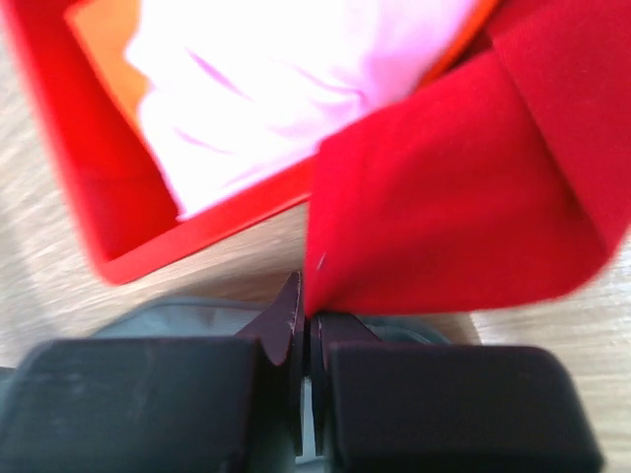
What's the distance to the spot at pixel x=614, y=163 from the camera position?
Roughly 9.1 centimetres.

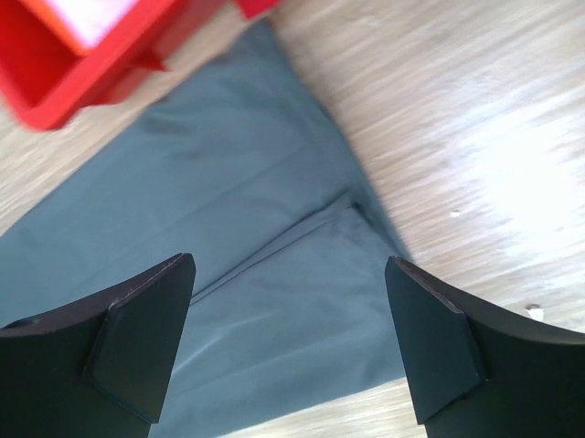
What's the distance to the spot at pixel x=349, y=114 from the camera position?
Roughly 24.3 centimetres.

